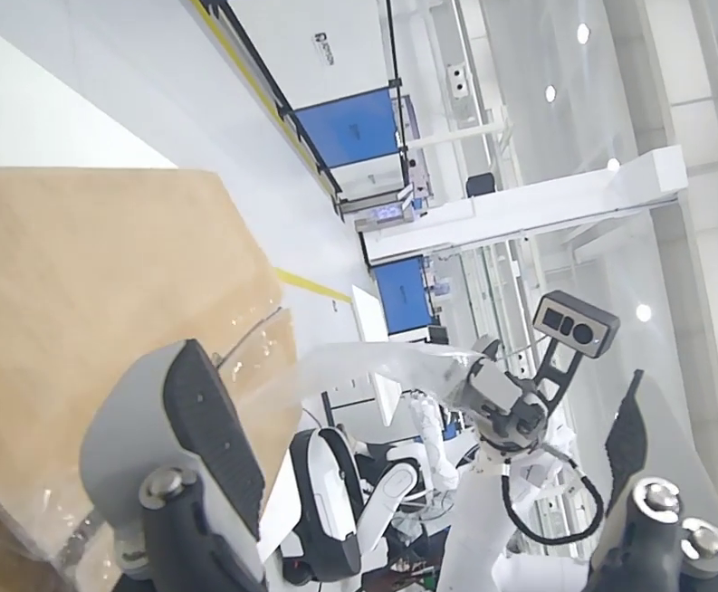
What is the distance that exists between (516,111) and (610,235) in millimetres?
2395

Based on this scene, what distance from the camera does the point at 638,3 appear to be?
5.431 meters

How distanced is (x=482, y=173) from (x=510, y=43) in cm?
191.5

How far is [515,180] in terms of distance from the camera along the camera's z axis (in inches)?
269.22

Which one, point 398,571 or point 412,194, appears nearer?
point 398,571

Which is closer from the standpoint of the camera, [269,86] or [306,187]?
[269,86]

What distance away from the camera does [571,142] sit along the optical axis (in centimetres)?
657.6

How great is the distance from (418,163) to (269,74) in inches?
130.72

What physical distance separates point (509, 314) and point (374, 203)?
2796mm

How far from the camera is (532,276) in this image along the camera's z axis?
6.884 meters

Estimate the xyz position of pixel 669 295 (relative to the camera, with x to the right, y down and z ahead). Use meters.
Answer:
(4.574, -0.053, 5.854)

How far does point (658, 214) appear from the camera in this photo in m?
6.014

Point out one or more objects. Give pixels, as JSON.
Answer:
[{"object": "box", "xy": [11, 283]}, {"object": "strip", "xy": [376, 362]}]

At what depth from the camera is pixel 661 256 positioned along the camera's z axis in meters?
5.959

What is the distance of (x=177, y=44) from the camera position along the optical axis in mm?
2418

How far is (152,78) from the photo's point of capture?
2.094 m

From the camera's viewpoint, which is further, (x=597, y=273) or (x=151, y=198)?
(x=597, y=273)

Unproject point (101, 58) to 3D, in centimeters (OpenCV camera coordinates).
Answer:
(-91.6, -84.3, 174.2)
